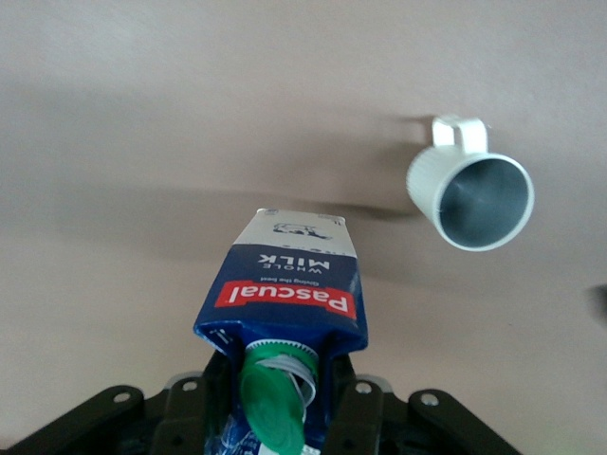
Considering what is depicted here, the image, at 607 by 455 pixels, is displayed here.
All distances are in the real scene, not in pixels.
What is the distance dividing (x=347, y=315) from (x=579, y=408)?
21.58 inches

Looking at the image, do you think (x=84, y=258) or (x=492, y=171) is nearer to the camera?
(x=492, y=171)

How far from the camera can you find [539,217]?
40.1 centimetres

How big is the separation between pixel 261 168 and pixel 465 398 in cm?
40.6

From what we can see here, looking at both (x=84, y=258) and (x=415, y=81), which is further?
(x=84, y=258)

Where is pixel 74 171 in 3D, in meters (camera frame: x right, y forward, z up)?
(-0.243, 0.381, 0.063)

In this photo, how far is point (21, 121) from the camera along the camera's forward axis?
0.36m

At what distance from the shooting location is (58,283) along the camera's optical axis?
428 millimetres

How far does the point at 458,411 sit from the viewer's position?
4.10 inches

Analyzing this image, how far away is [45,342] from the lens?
18.03 inches

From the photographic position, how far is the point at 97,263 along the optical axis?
419mm

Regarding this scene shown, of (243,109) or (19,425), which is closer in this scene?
(243,109)

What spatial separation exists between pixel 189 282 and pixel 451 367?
34.8cm

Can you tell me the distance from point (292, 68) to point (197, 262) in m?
0.23

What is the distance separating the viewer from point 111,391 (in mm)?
108

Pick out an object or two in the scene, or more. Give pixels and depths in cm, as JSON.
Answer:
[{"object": "milk", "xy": [285, 284], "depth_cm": 15.4}]

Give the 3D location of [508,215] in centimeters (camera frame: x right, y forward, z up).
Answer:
(17.6, 31.7, 1.4)

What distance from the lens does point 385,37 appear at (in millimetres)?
338
